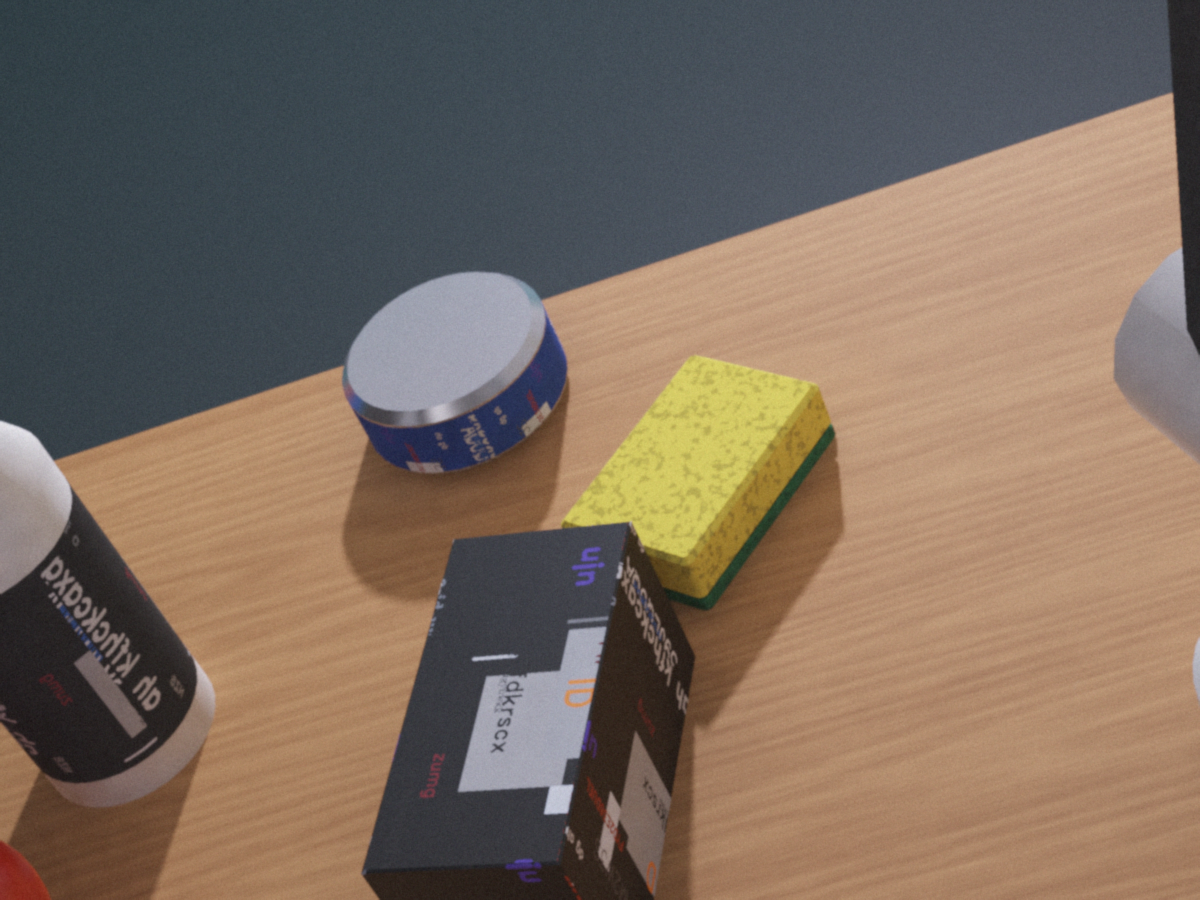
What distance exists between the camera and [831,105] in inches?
86.97

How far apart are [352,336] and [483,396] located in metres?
1.391

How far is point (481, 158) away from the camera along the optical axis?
2347 mm

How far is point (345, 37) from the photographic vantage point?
2618 mm

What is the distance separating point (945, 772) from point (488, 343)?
263 millimetres

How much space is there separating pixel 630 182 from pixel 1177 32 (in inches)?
69.24

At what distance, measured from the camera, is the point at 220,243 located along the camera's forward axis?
239.8cm

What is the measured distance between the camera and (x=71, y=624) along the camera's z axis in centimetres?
73.7

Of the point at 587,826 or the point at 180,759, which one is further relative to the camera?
the point at 180,759

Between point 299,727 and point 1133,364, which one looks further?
point 299,727

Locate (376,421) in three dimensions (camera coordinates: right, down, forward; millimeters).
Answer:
(-85, -11, 843)

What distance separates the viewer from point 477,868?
0.625 meters

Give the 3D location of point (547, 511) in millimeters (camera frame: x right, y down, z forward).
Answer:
(-20, 23, 823)

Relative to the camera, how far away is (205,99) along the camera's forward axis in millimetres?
2624

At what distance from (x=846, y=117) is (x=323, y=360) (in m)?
0.572

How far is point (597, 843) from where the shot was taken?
64.5cm

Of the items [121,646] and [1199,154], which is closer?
[1199,154]
